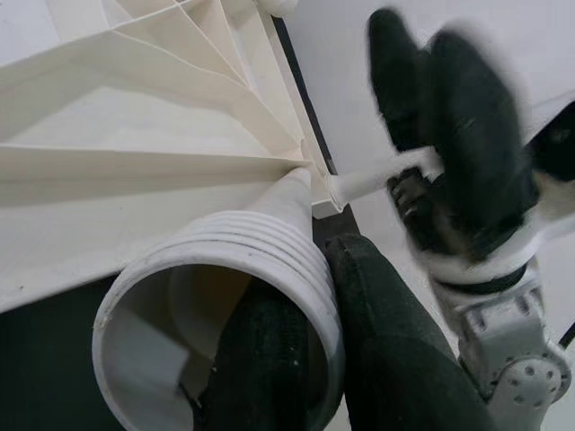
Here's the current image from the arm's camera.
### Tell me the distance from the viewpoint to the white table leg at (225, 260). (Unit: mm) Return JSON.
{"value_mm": 62}

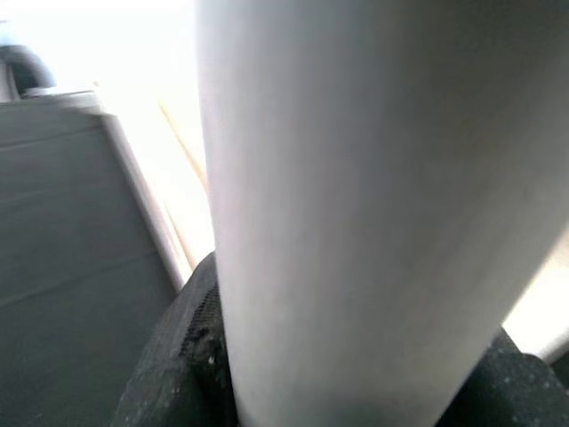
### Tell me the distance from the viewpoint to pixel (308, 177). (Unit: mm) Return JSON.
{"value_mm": 48}

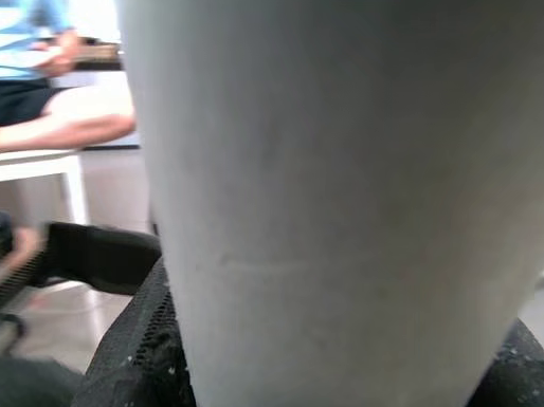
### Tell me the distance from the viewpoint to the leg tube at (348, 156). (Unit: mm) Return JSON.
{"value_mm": 46}

